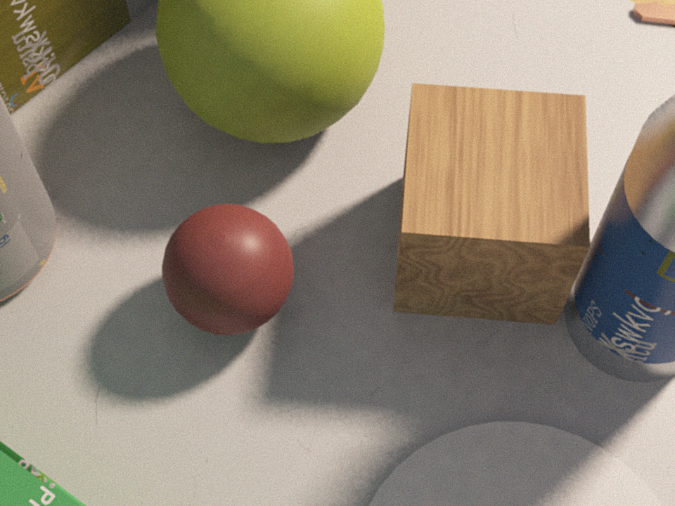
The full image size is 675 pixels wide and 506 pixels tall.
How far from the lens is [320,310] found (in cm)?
32.8

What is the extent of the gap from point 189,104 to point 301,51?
47mm

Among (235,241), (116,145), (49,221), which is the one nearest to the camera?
(235,241)

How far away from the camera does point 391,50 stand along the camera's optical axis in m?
0.38

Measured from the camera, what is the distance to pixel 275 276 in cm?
30.0

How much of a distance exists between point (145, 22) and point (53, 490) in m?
0.19

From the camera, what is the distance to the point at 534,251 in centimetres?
28.5

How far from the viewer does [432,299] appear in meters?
0.32

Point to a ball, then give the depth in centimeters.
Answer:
(227, 269), 29.3 centimeters

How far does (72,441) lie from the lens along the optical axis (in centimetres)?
30.7

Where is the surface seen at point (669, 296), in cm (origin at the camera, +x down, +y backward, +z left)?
(1.1, -26.6, -8.6)

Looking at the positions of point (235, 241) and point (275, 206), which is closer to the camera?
point (235, 241)

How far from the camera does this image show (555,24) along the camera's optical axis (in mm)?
384

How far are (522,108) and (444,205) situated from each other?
1.63 inches

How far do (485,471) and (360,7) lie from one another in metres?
0.14

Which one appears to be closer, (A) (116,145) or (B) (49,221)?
(B) (49,221)

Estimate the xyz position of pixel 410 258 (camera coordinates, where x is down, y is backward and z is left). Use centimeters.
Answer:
(0.2, -29.5, -2.1)

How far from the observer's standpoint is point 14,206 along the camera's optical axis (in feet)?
0.98
